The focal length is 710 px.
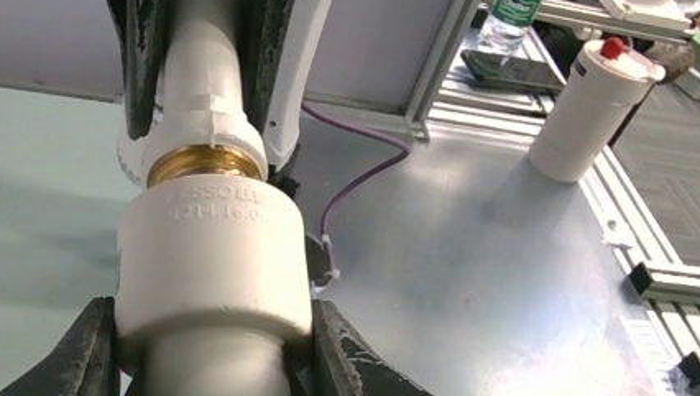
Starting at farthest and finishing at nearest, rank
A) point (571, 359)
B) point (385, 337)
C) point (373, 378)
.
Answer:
point (571, 359), point (385, 337), point (373, 378)

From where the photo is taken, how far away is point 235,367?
0.112 meters

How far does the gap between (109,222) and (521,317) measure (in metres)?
0.427

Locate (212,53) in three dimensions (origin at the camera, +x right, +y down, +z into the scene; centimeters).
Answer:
(-3.2, -3.4, 16.3)

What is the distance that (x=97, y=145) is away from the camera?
757mm

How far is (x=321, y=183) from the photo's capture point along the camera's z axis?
82.0 cm

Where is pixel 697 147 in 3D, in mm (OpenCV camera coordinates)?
(1386, -202, 3124)

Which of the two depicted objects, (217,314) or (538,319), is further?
(538,319)

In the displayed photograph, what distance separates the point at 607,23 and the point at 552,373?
88.8cm

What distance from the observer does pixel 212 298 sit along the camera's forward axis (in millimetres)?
114

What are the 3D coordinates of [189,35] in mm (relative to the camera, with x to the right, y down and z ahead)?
(-38, -38, 165)

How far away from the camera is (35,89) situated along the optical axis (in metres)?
0.833

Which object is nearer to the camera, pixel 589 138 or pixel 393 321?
pixel 393 321

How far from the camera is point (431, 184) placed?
87.9 centimetres

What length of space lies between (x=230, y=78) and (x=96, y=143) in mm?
647

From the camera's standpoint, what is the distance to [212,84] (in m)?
0.157

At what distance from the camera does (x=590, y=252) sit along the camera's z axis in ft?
2.850

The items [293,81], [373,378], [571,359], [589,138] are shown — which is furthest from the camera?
[589,138]

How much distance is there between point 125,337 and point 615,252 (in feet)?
2.763

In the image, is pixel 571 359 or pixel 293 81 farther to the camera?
pixel 571 359

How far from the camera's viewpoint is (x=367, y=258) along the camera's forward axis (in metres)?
0.747

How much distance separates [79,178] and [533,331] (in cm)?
48.9

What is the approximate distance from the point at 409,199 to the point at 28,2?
1.672 feet
